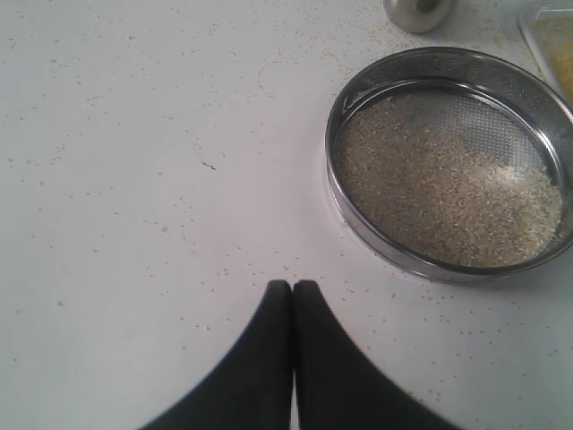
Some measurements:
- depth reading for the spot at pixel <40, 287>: 26.6cm
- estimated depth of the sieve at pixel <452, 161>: 29.2cm
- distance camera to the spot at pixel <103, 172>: 29.4cm
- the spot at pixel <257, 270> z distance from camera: 26.3cm
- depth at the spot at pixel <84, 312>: 25.8cm
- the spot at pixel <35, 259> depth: 27.2cm
